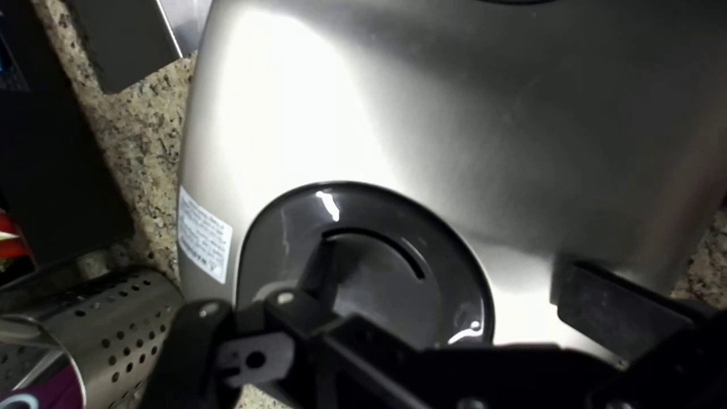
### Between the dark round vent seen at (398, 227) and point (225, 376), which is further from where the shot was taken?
dark round vent seen at (398, 227)

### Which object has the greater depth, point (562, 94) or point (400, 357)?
point (562, 94)

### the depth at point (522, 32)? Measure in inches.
5.0

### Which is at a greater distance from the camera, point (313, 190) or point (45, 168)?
point (45, 168)

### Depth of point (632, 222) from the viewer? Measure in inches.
5.3

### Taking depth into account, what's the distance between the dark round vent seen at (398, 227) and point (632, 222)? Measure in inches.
3.0

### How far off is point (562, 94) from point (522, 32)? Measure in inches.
0.9

